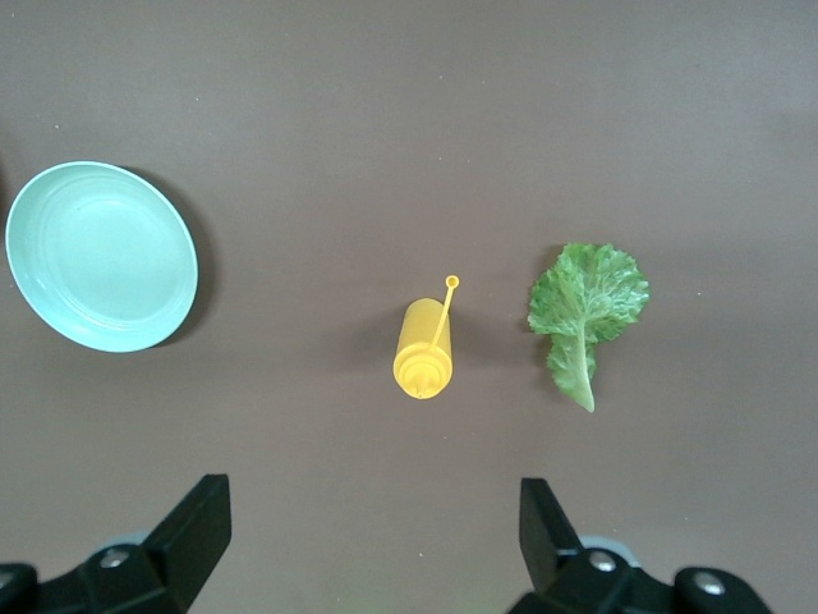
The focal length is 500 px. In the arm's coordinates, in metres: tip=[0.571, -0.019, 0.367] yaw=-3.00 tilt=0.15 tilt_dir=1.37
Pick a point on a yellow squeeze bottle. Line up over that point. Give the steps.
Yellow squeeze bottle: pixel (422, 367)
Spot straight below the gripper: (416, 275)
Error right in the image ~ 0.009 m
Error up in the image ~ -0.044 m
Image right, in the arm's axes = (cos(yaw), sin(yaw)) = (cos(-3.00), sin(-3.00)) = (-0.990, -0.141)
Image up, in the arm's axes = (-sin(yaw), cos(yaw)) = (0.141, -0.990)
Move = error right * image right + error up * image up = 0.009 * (-0.990, -0.141) + (-0.044) * (0.141, -0.990) = (-0.015, 0.042) m
Target = tip + move = (0.571, -0.019) + (-0.015, 0.042) = (0.556, 0.023) m
Distance to move = sqrt((-0.015)**2 + 0.042**2) = 0.045 m
Lined up to begin with (within 0.02 m)? 0.045 >= 0.02, so no
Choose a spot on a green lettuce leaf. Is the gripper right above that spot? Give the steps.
Green lettuce leaf: pixel (594, 293)
Spot straight below the gripper: (416, 275)
Error right in the image ~ 0.182 m
Error up in the image ~ -0.016 m
Image right, in the arm's axes = (cos(yaw), sin(yaw)) = (cos(-3.00), sin(-3.00)) = (-0.990, -0.141)
Image up, in the arm's axes = (-sin(yaw), cos(yaw)) = (0.141, -0.990)
Move = error right * image right + error up * image up = 0.182 * (-0.990, -0.141) + (-0.016) * (0.141, -0.990) = (-0.182, -0.010) m
Target = tip + move = (0.571, -0.019) + (-0.182, -0.010) = (0.389, -0.029) m
Distance to move = sqrt((-0.182)**2 + (-0.010)**2) = 0.182 m
Lined up (within 0.02 m)? 0.182 >= 0.02, so no
